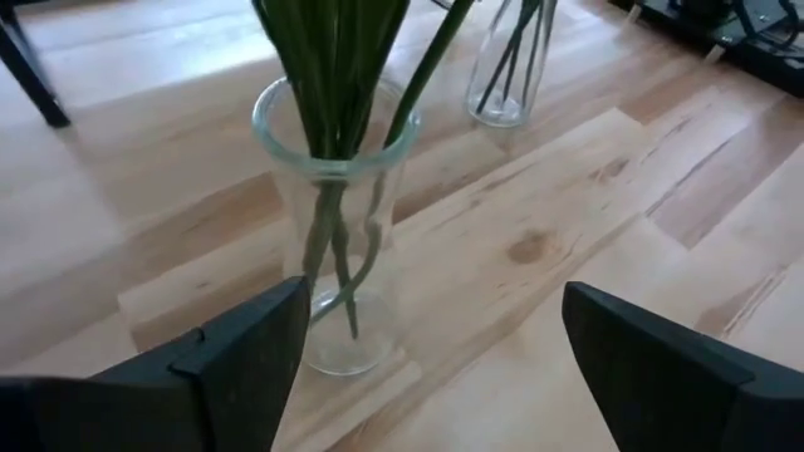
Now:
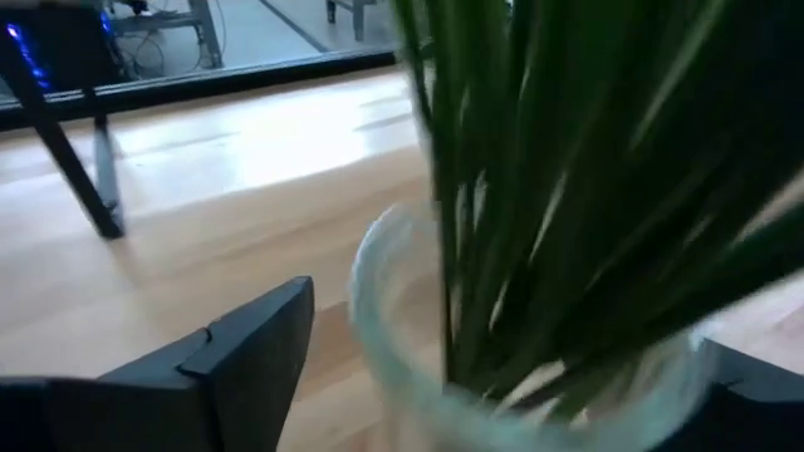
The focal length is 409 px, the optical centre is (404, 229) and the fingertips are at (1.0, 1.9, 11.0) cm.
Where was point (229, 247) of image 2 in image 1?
[173, 131]
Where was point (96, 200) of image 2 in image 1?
[40, 89]
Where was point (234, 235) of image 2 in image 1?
[175, 121]
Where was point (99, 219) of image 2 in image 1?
[45, 109]
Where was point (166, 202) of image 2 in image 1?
[105, 93]
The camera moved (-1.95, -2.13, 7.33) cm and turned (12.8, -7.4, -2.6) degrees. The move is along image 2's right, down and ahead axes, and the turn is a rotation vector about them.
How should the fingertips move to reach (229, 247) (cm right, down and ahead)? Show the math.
In image 1: (173, 131)
Lens distortion: small, but there's too little parallax to triangulate reliably
Depth ≈ 26.1 cm
Right of the camera = (x − centre x) × depth / focal length = (229 − 404) × 26.1 / 409 = -11.2 cm
Down from the camera = (y − centre y) × depth / focal length = (247 − 229) × 26.1 / 409 = 1.1 cm
Offset = (right, down, depth) − fingertips = (-11.2, 1.1, 26.1) − (1.0, 1.9, 11.0) = (-12.2, -0.8, 15.1) cm
Would closing now pinch that exact spot? no
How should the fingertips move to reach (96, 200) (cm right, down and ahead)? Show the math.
In image 1: (40, 89)
Lens distortion: small
Without the rotation = (40, 89) rotated by (-12.8, 7.4, 2.6) degrees = (143, 181)
Shift in x = 143 − 96 = 47 px
Pixels from centre = 143 − 404 = -261 px
Depth = (focal length × move right − pixels from centre × move ahead) / shift = (409 × (-1.95) − (-261) × 7.33) / 47 = (-797.55 − (-1913.13)) / 47 = 1115.58 / 47 = 23.7 cm
Right of the camera ≈ -18.2 cm
Down from the camera ≈ -1.7 cm
Offset = (right, down, depth) − fingertips = (-18.2, -1.7, 23.7) − (1.0, 1.9, 11.0) = (-19.2, -3.6, 12.7) cm
Would closing now pinch that exact spot? no
